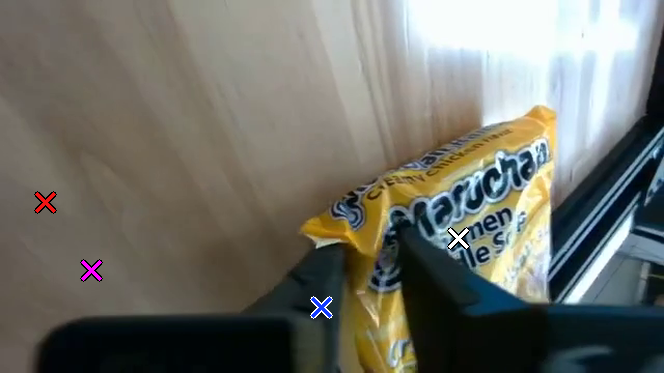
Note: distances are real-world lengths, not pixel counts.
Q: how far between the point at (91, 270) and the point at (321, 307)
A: 2.3 inches
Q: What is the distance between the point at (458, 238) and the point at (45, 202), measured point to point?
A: 4.2 inches
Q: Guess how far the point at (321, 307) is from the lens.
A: 2.4 inches
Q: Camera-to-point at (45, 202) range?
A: 2.8 inches
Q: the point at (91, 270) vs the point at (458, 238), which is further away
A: the point at (458, 238)
